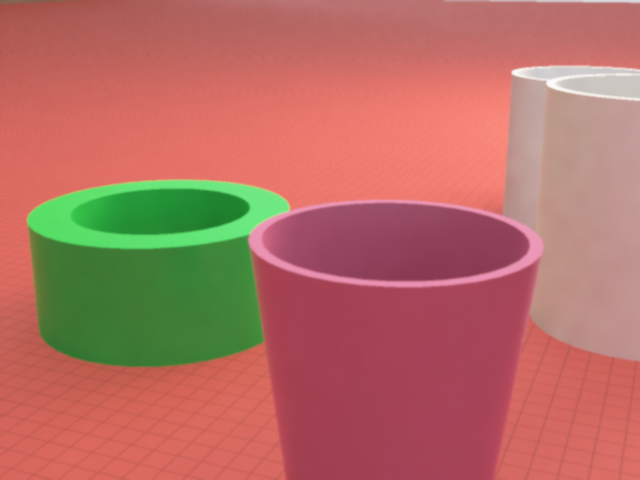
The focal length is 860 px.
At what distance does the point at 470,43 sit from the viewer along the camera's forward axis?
1.85m

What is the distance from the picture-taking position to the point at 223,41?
75.15 inches

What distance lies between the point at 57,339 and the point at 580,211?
0.697 ft

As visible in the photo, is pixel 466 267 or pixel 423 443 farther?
pixel 466 267

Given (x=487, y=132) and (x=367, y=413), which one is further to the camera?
(x=487, y=132)

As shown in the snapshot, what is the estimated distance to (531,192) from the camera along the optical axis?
499mm

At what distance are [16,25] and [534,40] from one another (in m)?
1.49

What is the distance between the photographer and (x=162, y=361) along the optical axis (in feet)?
1.09

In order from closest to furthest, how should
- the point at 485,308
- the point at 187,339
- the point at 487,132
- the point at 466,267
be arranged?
the point at 485,308, the point at 466,267, the point at 187,339, the point at 487,132

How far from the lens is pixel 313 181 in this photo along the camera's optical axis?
24.67 inches

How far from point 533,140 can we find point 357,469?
33.7 cm

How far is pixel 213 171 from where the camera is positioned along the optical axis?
65.8 cm

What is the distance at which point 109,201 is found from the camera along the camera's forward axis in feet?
1.29

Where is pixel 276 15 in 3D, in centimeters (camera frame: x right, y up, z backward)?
(-15.5, 80.1, -307.3)

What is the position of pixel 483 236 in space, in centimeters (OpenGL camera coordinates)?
(4.3, 0.1, -22.4)

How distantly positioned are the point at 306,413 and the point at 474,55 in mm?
1463

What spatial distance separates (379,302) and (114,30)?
2.25 m

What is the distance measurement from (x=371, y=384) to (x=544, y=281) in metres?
0.20

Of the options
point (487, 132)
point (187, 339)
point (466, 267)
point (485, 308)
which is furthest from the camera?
point (487, 132)

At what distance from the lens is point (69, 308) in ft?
1.09

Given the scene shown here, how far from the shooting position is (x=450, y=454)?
0.19 metres

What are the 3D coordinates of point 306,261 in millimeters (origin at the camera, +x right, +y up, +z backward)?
(-4, -6, -229)

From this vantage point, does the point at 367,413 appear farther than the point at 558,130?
No
